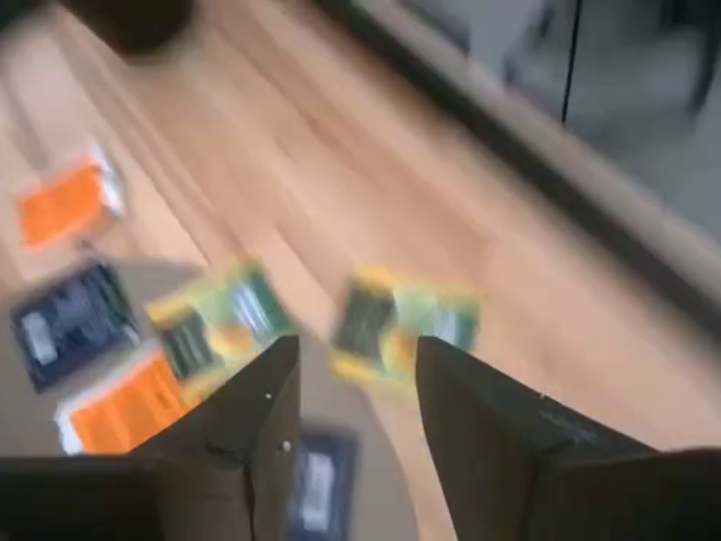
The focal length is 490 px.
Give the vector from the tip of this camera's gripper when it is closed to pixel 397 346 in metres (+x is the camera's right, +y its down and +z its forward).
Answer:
(0.019, 0.023, 0.163)

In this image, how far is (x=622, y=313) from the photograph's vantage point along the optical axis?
0.271 metres

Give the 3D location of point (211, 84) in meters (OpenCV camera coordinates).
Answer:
(-0.113, -0.140, 0.359)

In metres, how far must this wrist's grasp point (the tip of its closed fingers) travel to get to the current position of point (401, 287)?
0.177

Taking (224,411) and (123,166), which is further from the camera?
(123,166)

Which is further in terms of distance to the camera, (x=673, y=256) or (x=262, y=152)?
(x=262, y=152)

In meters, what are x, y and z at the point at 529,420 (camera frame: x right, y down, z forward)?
(0.023, 0.021, 0.069)

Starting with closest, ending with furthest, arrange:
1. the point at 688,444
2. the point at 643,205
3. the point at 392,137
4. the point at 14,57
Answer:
the point at 688,444 → the point at 643,205 → the point at 392,137 → the point at 14,57

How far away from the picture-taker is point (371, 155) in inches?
12.68

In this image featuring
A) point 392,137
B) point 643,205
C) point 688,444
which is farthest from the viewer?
point 392,137

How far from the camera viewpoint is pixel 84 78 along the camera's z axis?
14.86 inches

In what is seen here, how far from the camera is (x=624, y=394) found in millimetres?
257

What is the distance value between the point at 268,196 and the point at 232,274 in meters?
0.058

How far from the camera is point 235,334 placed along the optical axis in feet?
0.926

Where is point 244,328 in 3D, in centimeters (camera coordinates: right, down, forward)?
(-6.9, 3.4, 28.3)

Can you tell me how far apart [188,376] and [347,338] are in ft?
0.316

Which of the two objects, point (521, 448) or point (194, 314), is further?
point (194, 314)

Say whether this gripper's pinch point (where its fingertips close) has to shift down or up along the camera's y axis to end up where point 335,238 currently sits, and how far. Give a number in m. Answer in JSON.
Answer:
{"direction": "up", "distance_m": 0.039}

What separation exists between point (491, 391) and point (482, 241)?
0.224 meters

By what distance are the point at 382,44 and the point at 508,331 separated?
0.213 m

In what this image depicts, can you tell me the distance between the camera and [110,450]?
26.5cm

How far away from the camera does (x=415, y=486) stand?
0.825 feet

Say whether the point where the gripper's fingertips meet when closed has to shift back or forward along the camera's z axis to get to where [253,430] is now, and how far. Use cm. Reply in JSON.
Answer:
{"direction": "back", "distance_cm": 4.7}

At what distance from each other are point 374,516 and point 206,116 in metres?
0.286

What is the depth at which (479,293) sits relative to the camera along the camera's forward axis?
28.2cm

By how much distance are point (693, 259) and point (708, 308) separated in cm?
2.6

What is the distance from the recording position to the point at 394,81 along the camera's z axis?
34.0 centimetres
